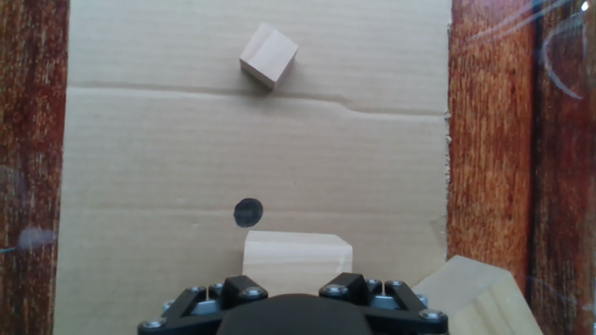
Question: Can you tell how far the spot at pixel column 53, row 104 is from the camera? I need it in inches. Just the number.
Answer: 12.2

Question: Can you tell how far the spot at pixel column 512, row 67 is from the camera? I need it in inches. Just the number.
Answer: 13.7

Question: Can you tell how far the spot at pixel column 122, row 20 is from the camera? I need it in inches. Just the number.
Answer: 12.2

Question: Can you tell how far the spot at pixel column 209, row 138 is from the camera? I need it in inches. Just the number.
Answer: 12.3

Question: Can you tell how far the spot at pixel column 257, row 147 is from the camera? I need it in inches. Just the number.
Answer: 12.5

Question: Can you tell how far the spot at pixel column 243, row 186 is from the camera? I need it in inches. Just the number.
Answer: 12.4

